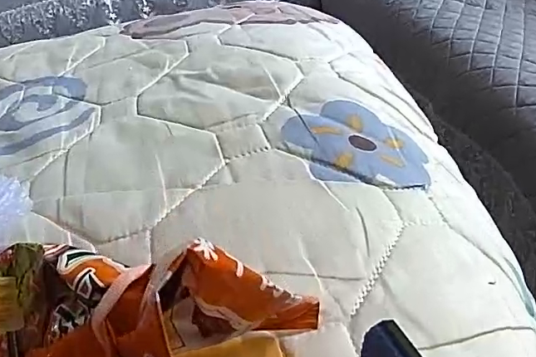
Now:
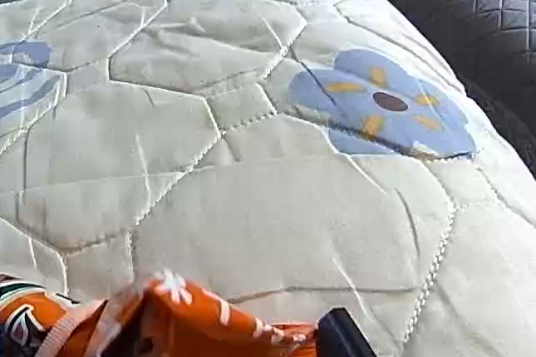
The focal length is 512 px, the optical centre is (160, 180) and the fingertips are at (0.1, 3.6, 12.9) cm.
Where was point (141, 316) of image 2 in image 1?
[183, 269]
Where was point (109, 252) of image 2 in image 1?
[132, 244]
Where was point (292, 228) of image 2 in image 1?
[272, 231]
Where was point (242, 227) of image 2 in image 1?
[235, 228]
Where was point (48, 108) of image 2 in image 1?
[85, 133]
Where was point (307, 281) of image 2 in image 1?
[280, 267]
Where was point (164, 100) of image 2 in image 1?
[180, 132]
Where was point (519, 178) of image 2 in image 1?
[465, 207]
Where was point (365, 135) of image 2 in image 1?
[338, 168]
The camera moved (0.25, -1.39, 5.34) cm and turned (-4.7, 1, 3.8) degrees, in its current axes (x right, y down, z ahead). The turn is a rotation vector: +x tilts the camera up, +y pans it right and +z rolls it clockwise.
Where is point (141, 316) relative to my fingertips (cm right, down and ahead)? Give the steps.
In image 1: (183, 269)
Lens distortion: small
Without the rotation = (183, 269) rotated by (4.7, -1, -3.8) degrees = (178, 225)
Shift in y = 225 - 316 = -91 px
Pixels from centre = 225 - 180 = 45 px
Depth = (focal length · move down - pixels from centre · move ahead) / shift = (512 · (-1.39) - 45 · 5.34) / (-91) = (-711.68 - 240.3) / (-91) = -951.98 / (-91) = 10.5 cm
Right of the camera = (x - centre x) · depth / focal length = (141 - 160) · 10.5 / 512 = -0.4 cm
Down from the camera = (y - centre y) · depth / focal length = (316 - 180) · 10.5 / 512 = 2.8 cm
From the fingertips = (right, down, depth) - fingertips = (-0.4, 2.8, 10.5) - (0.1, 3.6, 12.9) = (-0.5, -0.8, -2.4) cm
Between the fingers? maybe
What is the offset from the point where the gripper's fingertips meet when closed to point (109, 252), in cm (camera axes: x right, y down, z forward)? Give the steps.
In image 1: (132, 244)
Lens distortion: small
Without the rotation = (132, 244) rotated by (4.7, -1, -3.8) degrees = (126, 204)
Shift in y = 204 - 252 = -48 px
Pixels from centre = 204 - 180 = 24 px
Depth = (focal length · move down - pixels from centre · move ahead) / shift = (512 · (-1.39) - 24 · 5.34) / (-48) = (-711.68 - 128.16) / (-48) = -839.84 / (-48) = 17.5 cm
Right of the camera = (x - centre x) · depth / focal length = (109 - 160) · 17.5 / 512 = -1.7 cm
Down from the camera = (y - centre y) · depth / focal length = (252 - 180) · 17.5 / 512 = 2.5 cm
From the fingertips = (right, down, depth) - fingertips = (-1.7, 2.5, 17.5) - (0.1, 3.6, 12.9) = (-1.8, -1.1, 4.6) cm
Between the fingers? no
